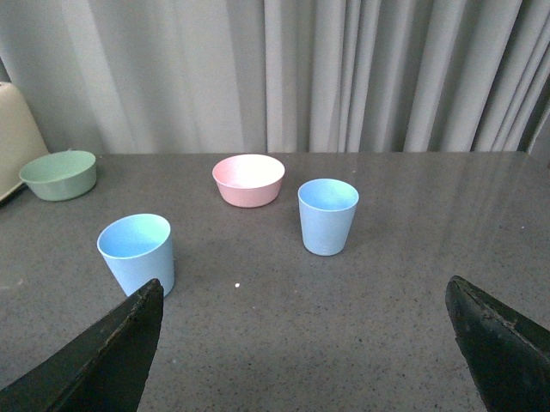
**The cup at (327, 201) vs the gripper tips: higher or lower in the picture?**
higher

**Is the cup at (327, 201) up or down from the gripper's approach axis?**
down

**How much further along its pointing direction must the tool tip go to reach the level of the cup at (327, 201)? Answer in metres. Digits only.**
0.342

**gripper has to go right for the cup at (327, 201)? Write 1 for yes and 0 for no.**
1

